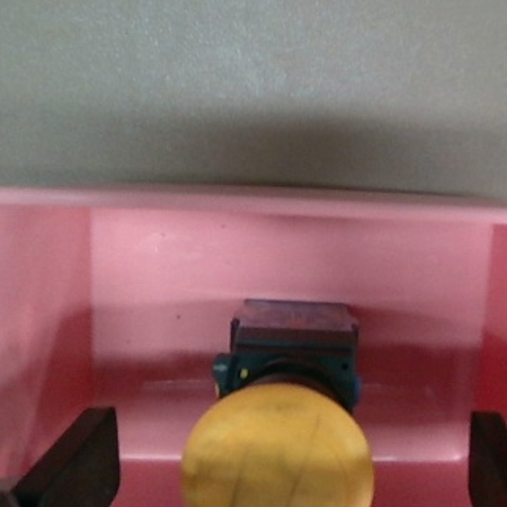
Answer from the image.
The end effector points straight at the pink tray at [289, 228] after shifting 0.5 cm left and 5.0 cm up.
The straight-line distance between the gripper tips and the yellow button at [278, 482] is 4.9 cm.
Along where the gripper points, the separation between its tips and the pink tray at [289, 228] is 3.1 cm.
